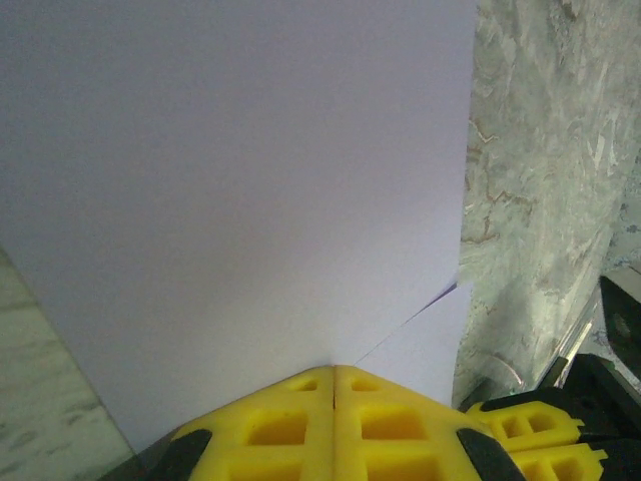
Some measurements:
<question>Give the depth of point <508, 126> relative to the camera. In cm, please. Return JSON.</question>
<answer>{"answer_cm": 13.4}</answer>
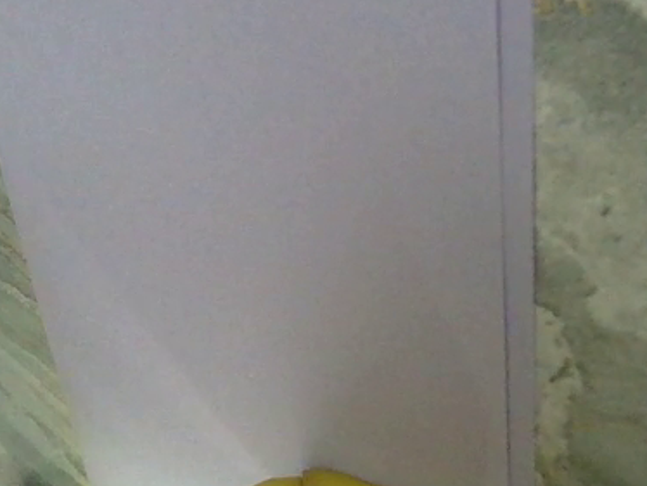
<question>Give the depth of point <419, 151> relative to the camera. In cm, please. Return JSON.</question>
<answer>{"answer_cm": 6.5}</answer>
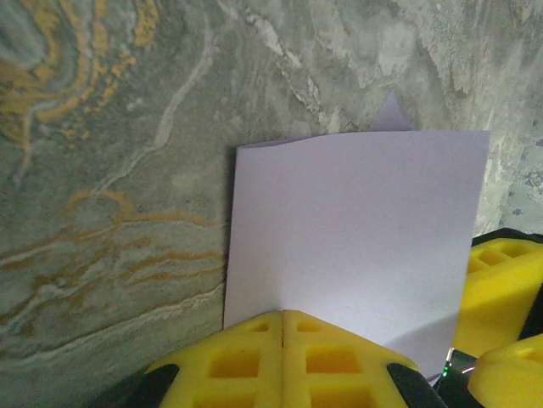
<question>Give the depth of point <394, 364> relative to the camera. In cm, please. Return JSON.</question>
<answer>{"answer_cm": 6.2}</answer>
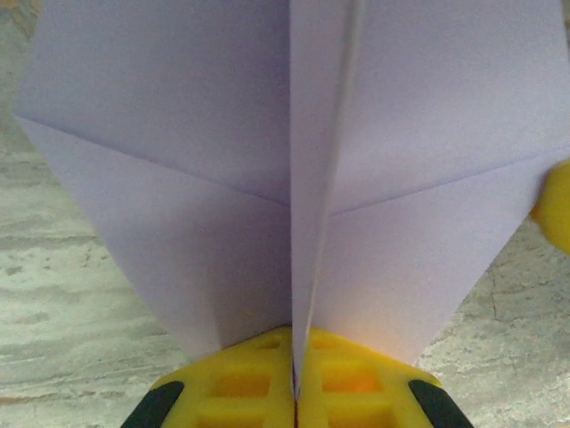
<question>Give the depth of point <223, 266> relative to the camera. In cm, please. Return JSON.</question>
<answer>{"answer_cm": 8.5}</answer>
